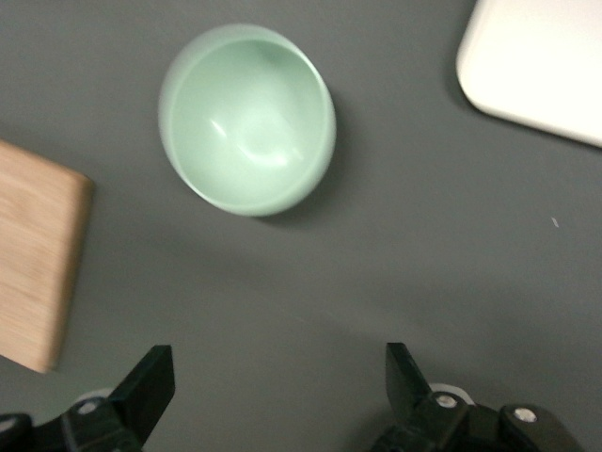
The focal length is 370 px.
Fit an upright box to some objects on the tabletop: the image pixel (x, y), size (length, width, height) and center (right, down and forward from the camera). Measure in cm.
light green bowl: [246, 120]; [16.7, 13.3, 6.0]; [-4.5, -9.4, 30.1] cm

